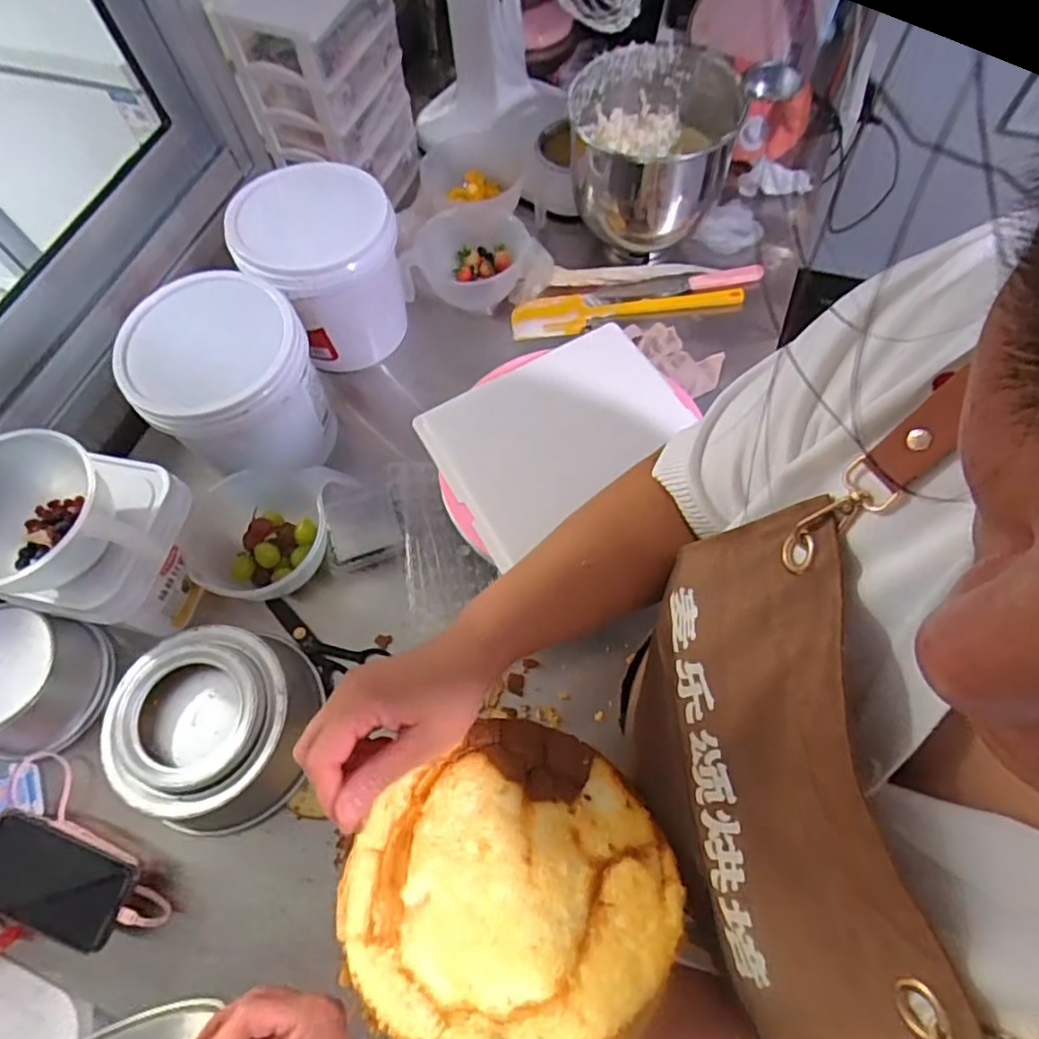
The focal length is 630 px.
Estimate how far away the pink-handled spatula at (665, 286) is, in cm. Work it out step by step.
Endpoints: (591, 295), (763, 275)
Real size ≈ 25.5 cm
Size in the image = sqrt((763 - 591)^2 + (295 - 275)^2) = 173 px
Distance = focal length * real size / size in the image = 630 * 25.5 / 173 = 92.9 cm
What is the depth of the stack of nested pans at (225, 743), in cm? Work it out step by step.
Endpoints: (105, 710), (318, 710)
Real size ≈ 21.9 cm
Size in the image = 318 - 105 = 213 px
Distance = focal length * real size / size in the image = 630 * 21.9 / 213 = 64.8 cm
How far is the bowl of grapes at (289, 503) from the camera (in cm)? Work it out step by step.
Endpoints: (189, 576), (356, 481)
Real size ≈ 22.1 cm
Size in the image = sqrt((356 - 189)^2 + (576 - 481)^2) = 192 px
Distance = focal length * real size / size in the image = 630 * 22.1 / 192 = 72.5 cm
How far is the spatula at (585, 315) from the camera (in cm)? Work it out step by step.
Endpoints: (511, 321), (745, 299)
Real size ≈ 34.0 cm
Size in the image = sqrt((745 - 511)^2 + (321 - 299)^2) = 235 px
Distance = focal length * real size / size in the image = 630 * 34.0 / 235 = 91.1 cm
